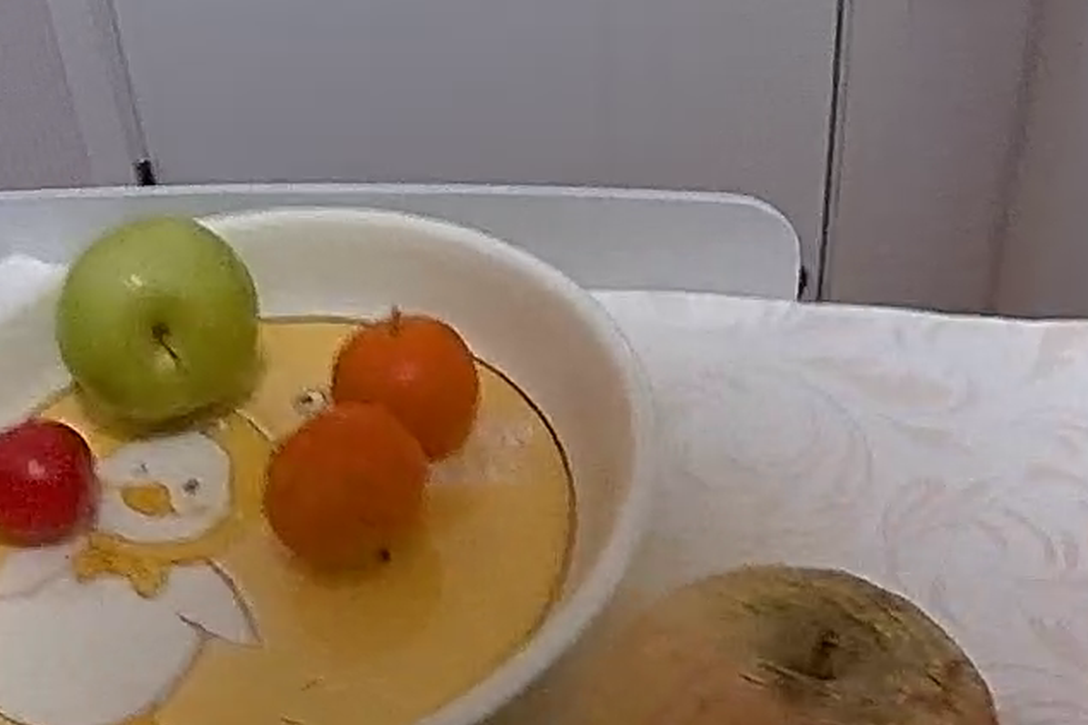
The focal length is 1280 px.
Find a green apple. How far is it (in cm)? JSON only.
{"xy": [156, 311], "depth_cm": 30.3}
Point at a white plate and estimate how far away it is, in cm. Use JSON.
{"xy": [518, 311], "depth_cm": 33.1}
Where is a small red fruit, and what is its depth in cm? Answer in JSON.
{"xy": [33, 480], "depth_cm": 28.7}
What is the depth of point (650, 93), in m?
1.248
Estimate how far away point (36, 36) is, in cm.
120.5
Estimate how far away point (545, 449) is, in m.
0.317
